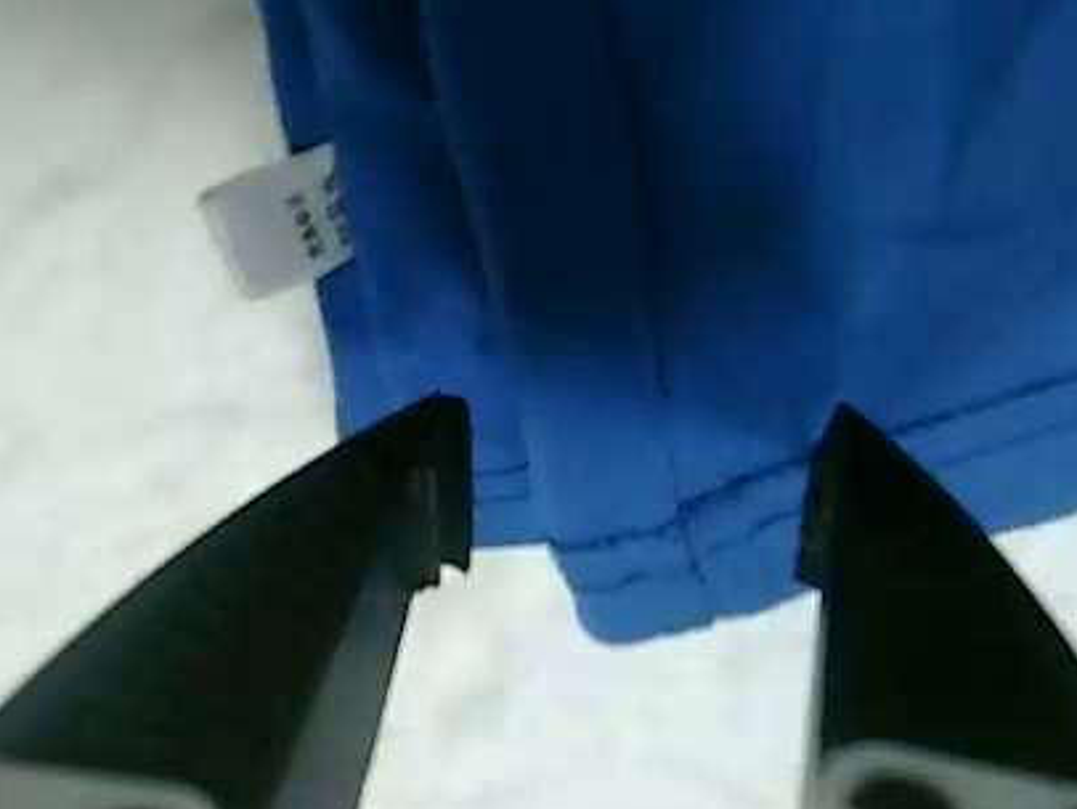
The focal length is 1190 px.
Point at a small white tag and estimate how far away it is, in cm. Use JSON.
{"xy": [269, 224], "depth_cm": 14.4}
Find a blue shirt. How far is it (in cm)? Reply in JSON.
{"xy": [773, 30], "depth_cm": 13.6}
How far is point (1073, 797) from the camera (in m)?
0.077
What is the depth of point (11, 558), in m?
0.174
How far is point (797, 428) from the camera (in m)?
0.159
